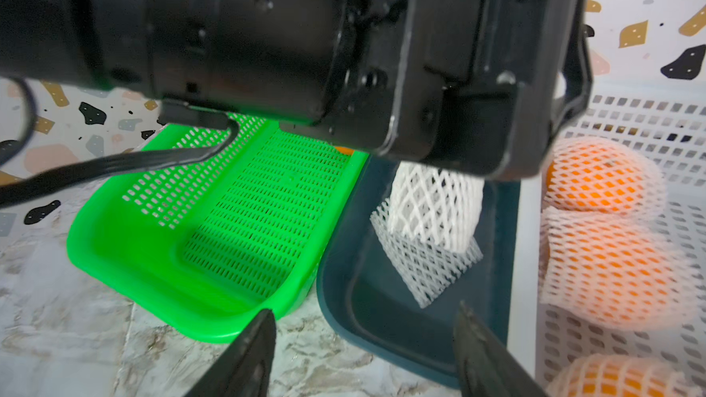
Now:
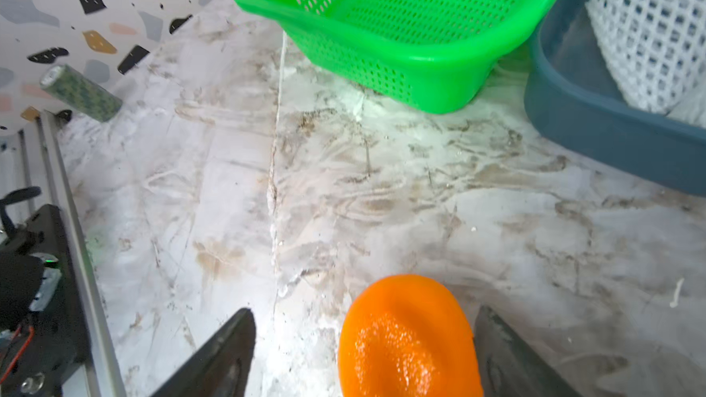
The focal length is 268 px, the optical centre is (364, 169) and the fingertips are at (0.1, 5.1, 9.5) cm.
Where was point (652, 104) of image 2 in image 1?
[423, 298]
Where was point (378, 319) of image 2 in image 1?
out of view
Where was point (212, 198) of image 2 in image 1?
out of view
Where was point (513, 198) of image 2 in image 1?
out of view
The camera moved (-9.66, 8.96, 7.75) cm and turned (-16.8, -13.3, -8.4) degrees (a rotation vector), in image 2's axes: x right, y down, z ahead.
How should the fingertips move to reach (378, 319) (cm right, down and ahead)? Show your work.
Match in image 1: out of view, so can't triangulate
Estimated depth ≈ 14.0 cm
Right of the camera ≈ 0.7 cm
Down from the camera ≈ 7.3 cm
From the fingertips = (right, down, depth) - fingertips = (0.7, 7.3, 14.0) - (0.1, 5.1, 9.5) = (0.6, 2.2, 4.5) cm
Would closing now pinch that exact spot? no
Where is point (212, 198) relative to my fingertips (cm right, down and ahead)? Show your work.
Match in image 1: out of view, so can't triangulate
Estimated depth ≈ 26.7 cm
Right of the camera ≈ -15.1 cm
Down from the camera ≈ 2.7 cm
From the fingertips = (right, down, depth) - fingertips = (-15.1, 2.7, 26.7) - (0.1, 5.1, 9.5) = (-15.2, -2.4, 17.2) cm
Would closing now pinch that exact spot? no
